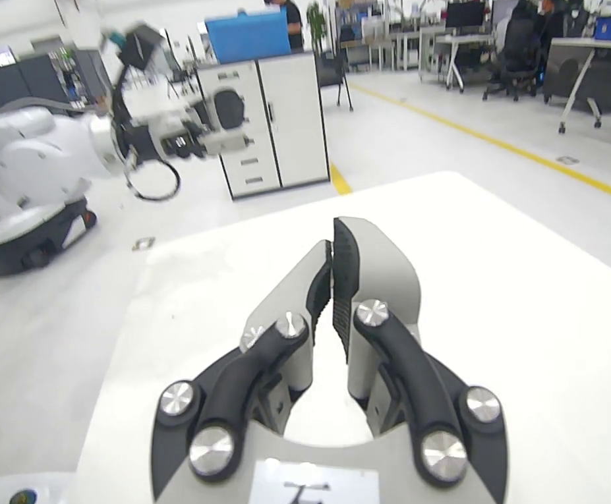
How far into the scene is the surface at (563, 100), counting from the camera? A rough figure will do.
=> Close to 10 ft.
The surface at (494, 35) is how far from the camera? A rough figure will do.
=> Roughly 12 ft.
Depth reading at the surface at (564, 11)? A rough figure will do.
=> It's roughly 9 ft from the lens.
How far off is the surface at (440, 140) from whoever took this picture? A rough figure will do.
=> The surface at (440, 140) sits about 9 ft away.
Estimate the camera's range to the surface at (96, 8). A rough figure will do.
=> Roughly 17 ft from the viewpoint.
